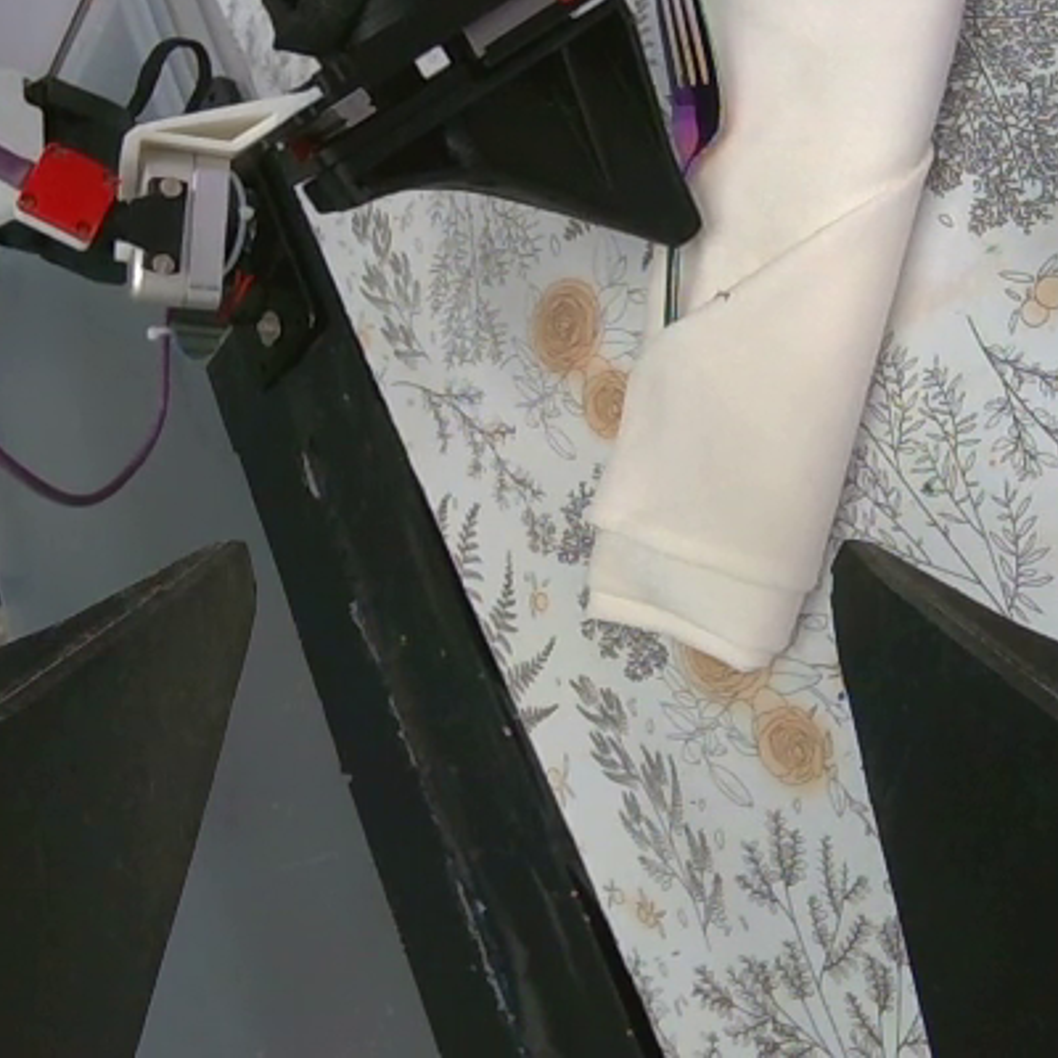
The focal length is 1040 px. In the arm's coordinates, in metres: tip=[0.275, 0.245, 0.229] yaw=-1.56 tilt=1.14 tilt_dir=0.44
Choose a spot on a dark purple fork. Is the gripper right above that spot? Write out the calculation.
Dark purple fork: pixel (691, 72)
Spot straight below the gripper: (1030, 552)
Offset right in the image ≈ -0.087 m
Offset up in the image ≈ 0.160 m
Image right, in the arm's axes = (cos(yaw), sin(yaw)) = (cos(-1.56), sin(-1.56)) = (0.011, -1.000)
Image up, in the arm's axes = (-sin(yaw), cos(yaw)) = (1.000, 0.011)
Move = offset right · image right + offset up · image up = -0.087 · (0.011, -1.000) + 0.160 · (1.000, 0.011) = (0.159, 0.089) m
Goal = tip + move = (0.275, 0.245) + (0.159, 0.089) = (0.434, 0.334) m
Length of the move = √(0.159² + 0.089²) = 0.182 m
Lined up (within 0.02 m)? 0.182 ≥ 0.02, so no
